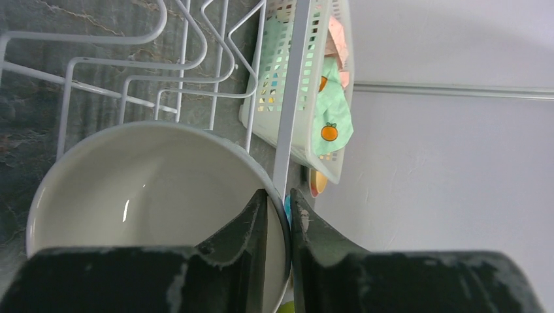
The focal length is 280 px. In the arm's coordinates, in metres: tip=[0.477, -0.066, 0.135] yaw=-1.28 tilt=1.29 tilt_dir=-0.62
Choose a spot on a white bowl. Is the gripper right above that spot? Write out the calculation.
White bowl: pixel (151, 188)
Going straight down, the gripper lands at: (235, 187)
Gap right in the picture ≈ -0.018 m
Gap up in the picture ≈ 0.000 m
Picture right, in the arm's axes = (cos(yaw), sin(yaw)) = (cos(-1.28), sin(-1.28)) = (0.287, -0.958)
Picture up, in the arm's axes = (-sin(yaw), cos(yaw)) = (0.958, 0.287)
Move = gap right * picture right + gap up * picture up = -0.018 * (0.287, -0.958) + 0.000 * (0.958, 0.287) = (-0.005, 0.017) m
Goal = tip + move = (0.477, -0.066) + (-0.005, 0.017) = (0.472, -0.049) m
Length of the move = sqrt((-0.005)^2 + 0.017^2) = 0.018 m
Lined up (within 0.02 m)? 0.018 < 0.02, so yes
